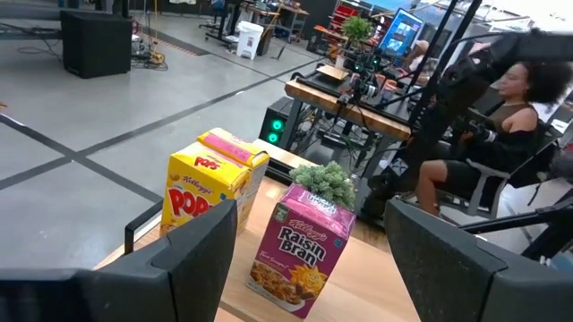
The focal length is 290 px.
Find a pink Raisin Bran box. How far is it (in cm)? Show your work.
Pixel: (309, 228)
Edge pixels: (265, 234), (332, 268)
Size in pixels = √((332 − 265)² + (268 − 234)²) = 75 px
Physical size ≈ 7.0 cm
Depth = focal length × physical size / size in pixels = 290 × 7.0 / 75 = 27.1 cm
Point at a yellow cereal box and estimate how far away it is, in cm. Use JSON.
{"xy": [208, 177], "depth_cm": 26.9}
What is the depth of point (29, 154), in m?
1.744
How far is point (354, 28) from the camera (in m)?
2.237
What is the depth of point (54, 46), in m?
3.043
